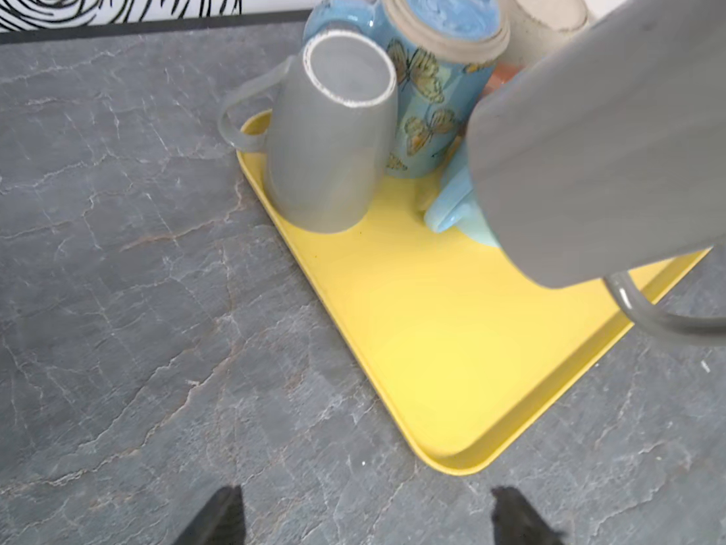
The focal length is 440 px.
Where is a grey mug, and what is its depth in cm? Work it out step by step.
Position in the image: (327, 138)
Edge pixels: (281, 63), (375, 191)
Apparent size = sqrt((375 - 281)**2 + (191 - 63)**2) = 159 px
True size ~ 9.0 cm
Distance = focal length * true size / apparent size = 440 * 9.0 / 159 = 24.9 cm
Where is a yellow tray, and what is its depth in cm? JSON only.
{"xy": [472, 344], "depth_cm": 30.1}
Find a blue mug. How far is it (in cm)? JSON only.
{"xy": [436, 23], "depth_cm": 25.4}
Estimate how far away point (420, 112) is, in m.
0.29
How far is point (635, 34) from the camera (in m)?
0.12
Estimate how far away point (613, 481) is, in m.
0.29
